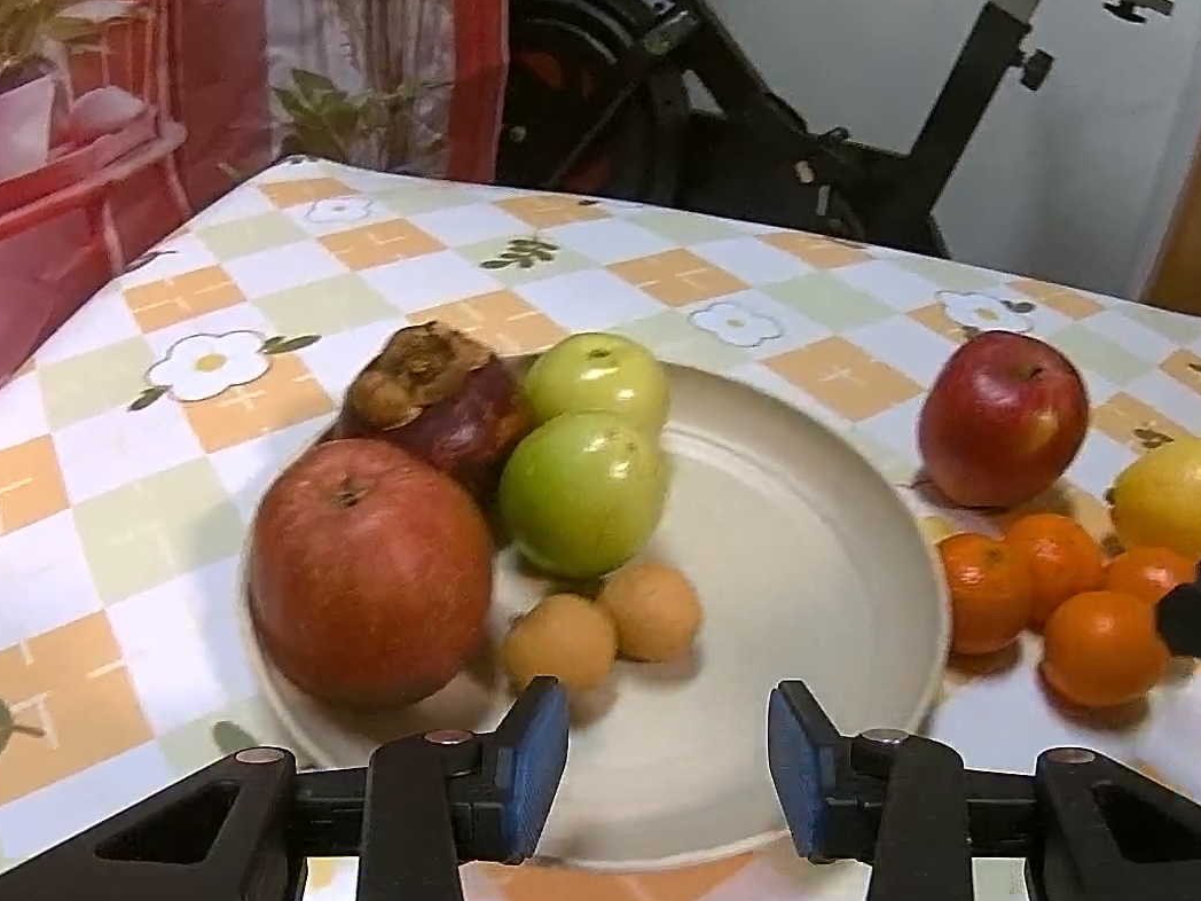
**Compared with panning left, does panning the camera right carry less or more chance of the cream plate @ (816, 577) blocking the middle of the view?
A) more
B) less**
A)

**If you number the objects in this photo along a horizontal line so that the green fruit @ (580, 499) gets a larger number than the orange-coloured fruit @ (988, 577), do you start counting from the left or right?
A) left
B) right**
B)

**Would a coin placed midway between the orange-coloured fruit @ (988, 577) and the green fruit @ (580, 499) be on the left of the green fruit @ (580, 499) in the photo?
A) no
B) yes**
A)

